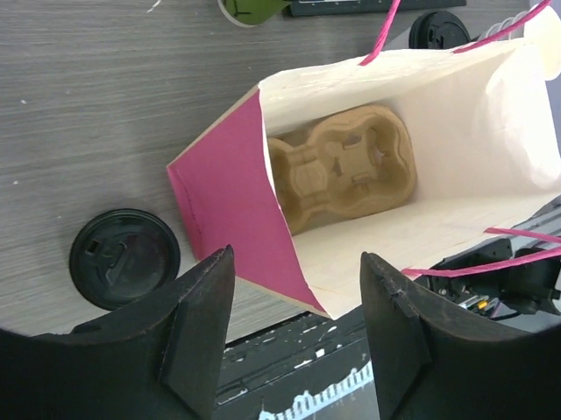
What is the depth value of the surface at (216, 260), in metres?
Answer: 0.131 metres.
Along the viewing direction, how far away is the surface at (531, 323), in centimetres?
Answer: The camera is 63.0 centimetres from the surface at (531, 323).
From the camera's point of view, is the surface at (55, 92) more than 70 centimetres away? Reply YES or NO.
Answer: NO
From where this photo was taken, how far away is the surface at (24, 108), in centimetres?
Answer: It's 35.4 centimetres away.
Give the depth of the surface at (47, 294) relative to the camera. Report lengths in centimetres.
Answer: 36.3 centimetres or so.
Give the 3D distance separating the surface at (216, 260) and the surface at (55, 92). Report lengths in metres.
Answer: About 0.325 metres apart.
